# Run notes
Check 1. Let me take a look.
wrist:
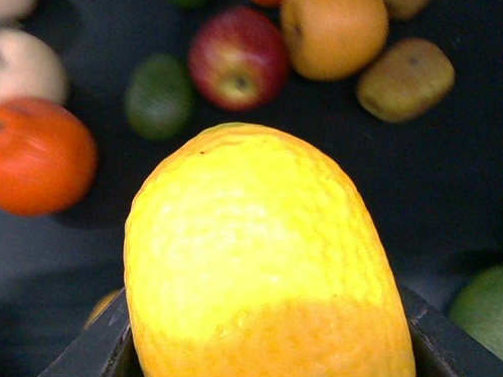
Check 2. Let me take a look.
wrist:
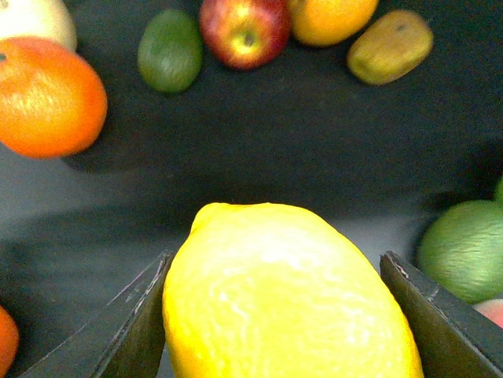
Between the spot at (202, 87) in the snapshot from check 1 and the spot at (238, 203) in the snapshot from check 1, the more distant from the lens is the spot at (202, 87) in the snapshot from check 1.
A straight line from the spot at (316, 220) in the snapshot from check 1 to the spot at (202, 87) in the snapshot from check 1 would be 0.253 m long.
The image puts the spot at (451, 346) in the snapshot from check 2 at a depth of 0.069 m.
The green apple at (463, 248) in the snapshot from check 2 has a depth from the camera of 0.212 m.
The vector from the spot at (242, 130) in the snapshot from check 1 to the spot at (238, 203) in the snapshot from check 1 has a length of 0.018 m.
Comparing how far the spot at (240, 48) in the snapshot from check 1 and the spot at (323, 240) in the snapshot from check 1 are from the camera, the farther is the spot at (240, 48) in the snapshot from check 1.
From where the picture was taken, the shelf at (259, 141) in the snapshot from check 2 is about 0.301 m away.
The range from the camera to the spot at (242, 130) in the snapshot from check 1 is 0.078 m.
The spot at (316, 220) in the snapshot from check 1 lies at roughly 0.069 m from the camera.
